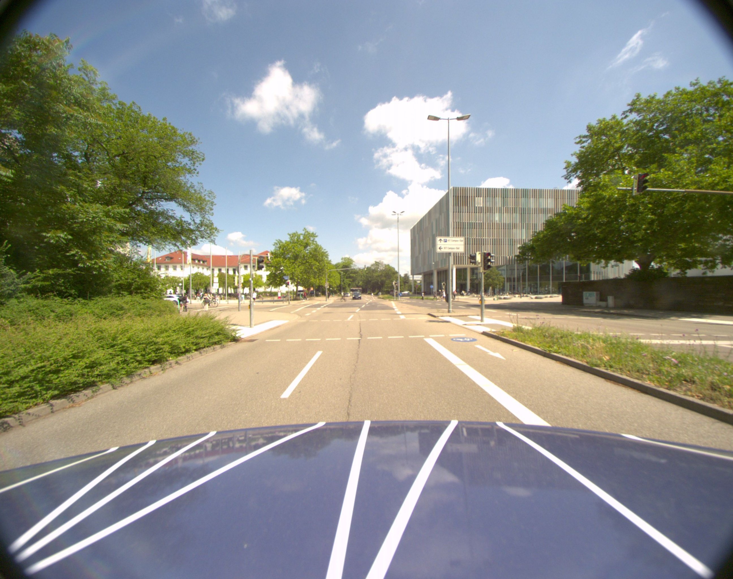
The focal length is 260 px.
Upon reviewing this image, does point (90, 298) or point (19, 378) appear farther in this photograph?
point (90, 298)

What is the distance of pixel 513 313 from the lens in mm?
17934

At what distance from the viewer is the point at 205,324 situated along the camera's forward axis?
25.1ft

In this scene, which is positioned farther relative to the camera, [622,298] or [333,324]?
[622,298]

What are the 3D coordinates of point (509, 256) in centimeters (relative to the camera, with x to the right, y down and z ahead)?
(3642, -923, 6618)

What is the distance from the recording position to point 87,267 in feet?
33.6

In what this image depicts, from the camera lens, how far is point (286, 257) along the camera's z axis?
43491mm

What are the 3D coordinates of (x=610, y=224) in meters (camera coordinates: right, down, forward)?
(16.05, -4.50, 16.99)

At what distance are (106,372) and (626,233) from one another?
83.9 feet

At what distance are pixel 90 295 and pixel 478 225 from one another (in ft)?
231

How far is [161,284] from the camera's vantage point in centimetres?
1581

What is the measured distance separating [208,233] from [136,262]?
9.88m

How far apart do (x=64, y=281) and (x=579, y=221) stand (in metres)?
29.2

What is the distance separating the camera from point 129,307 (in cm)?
1194

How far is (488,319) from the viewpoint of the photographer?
13460mm

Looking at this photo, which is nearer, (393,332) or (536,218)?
(393,332)

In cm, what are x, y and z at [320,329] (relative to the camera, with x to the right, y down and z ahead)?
(-220, 170, 1187)

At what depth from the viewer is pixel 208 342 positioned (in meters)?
7.26

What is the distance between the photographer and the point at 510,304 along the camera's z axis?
28.6 m

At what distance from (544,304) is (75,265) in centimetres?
3497

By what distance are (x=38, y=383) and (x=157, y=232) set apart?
1903 cm

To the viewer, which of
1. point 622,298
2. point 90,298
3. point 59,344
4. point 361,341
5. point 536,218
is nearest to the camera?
point 59,344

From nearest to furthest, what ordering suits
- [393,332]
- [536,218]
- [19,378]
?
[19,378], [393,332], [536,218]
